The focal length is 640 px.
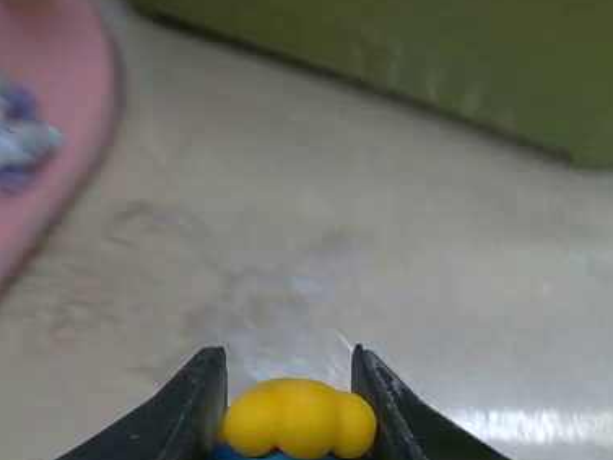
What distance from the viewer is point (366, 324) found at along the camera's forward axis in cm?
29.5

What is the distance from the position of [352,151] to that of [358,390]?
21.3 centimetres

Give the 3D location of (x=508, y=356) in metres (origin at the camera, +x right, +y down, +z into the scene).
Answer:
(0.091, 0.057, 0.285)

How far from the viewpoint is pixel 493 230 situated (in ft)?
1.02

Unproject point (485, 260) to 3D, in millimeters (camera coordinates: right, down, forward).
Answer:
(85, 15, 305)

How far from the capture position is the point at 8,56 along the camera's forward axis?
334 millimetres

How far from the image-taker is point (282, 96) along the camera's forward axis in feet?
1.14

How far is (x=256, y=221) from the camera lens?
0.32m

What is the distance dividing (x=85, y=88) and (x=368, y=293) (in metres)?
0.17

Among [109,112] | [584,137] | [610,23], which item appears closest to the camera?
[610,23]

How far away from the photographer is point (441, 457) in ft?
0.27

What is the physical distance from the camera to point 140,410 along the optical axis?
10.2cm

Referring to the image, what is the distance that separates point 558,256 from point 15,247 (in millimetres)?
255

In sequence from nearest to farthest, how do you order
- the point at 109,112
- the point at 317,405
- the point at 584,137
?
the point at 317,405
the point at 584,137
the point at 109,112

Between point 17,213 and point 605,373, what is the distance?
0.909 feet

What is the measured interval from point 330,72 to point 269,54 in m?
0.04

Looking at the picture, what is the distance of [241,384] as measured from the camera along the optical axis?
287 millimetres

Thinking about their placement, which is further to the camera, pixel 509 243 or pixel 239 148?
pixel 239 148

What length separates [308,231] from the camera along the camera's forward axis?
1.036 ft

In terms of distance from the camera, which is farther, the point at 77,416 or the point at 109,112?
the point at 109,112

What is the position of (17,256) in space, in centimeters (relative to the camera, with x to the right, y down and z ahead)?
(-13.8, 1.2, 30.1)

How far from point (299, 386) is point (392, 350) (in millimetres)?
195

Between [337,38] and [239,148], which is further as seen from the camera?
[239,148]
